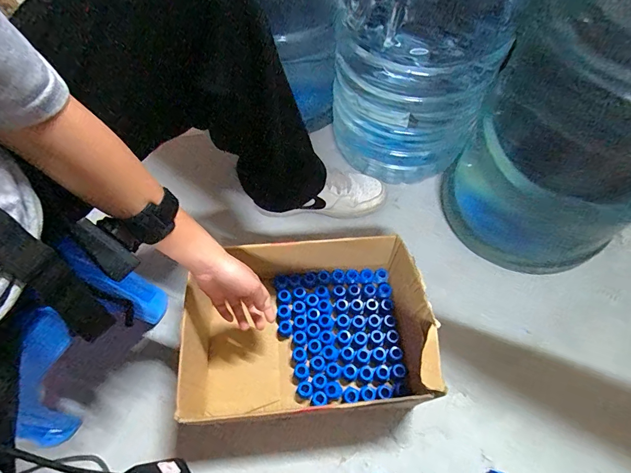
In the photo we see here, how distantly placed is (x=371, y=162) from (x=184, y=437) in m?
0.522

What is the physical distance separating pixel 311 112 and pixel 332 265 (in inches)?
13.46

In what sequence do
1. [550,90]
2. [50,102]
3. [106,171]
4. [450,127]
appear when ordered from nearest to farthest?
[50,102], [106,171], [550,90], [450,127]

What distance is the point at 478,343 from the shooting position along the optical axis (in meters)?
0.563

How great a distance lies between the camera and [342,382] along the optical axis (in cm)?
53.6

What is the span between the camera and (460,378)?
54.5cm

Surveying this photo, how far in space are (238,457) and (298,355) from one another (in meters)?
0.155

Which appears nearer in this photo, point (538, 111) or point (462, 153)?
point (538, 111)

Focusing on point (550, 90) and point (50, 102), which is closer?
point (50, 102)

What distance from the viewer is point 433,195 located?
68.8cm

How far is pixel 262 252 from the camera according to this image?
523mm

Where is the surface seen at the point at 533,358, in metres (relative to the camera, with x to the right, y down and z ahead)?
(0.329, 0.184, 0.553)

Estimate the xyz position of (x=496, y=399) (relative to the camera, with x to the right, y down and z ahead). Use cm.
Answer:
(26.2, 23.6, 53.0)

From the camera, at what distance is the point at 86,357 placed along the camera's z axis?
1.795 feet

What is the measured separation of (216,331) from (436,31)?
507 mm

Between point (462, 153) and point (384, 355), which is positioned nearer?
point (384, 355)

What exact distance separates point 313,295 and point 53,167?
381 mm

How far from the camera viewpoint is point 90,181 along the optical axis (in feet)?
1.028

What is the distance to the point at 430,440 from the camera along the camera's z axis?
50.4 centimetres

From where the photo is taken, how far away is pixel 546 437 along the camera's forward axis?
505 mm

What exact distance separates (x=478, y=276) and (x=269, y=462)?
433 mm

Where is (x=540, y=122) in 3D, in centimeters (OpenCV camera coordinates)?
(29.2, -14.8, 47.6)

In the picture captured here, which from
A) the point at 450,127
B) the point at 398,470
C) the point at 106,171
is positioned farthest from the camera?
the point at 450,127
